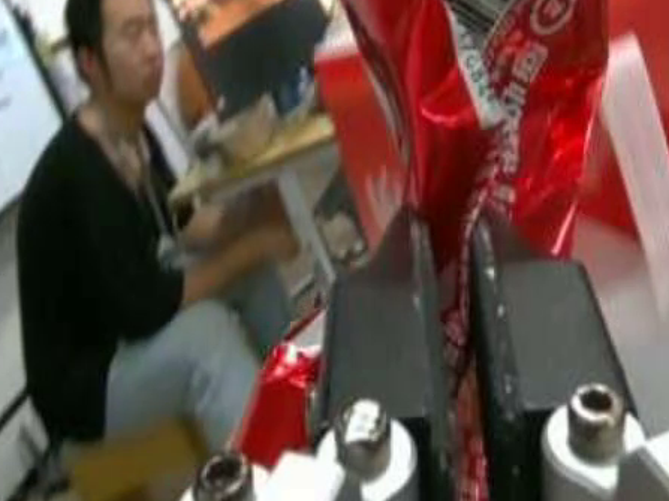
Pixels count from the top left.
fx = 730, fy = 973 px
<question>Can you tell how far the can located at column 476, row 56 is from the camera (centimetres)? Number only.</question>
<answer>12.2</answer>
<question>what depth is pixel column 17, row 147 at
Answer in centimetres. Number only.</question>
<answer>272.3</answer>
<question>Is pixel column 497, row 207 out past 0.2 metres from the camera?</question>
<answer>No.</answer>
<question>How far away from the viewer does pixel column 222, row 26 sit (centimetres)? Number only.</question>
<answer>149.0</answer>
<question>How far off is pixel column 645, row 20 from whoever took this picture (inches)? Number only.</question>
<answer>12.7</answer>
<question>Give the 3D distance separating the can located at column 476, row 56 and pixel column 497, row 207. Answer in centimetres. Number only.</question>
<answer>2.0</answer>
